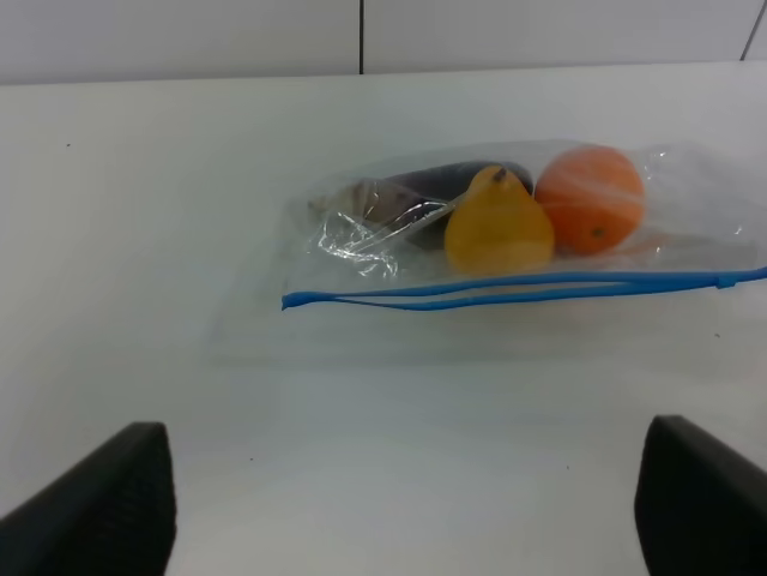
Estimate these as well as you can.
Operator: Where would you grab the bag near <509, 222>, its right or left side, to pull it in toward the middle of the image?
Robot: left
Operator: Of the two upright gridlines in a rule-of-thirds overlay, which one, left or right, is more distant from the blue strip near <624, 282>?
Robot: left
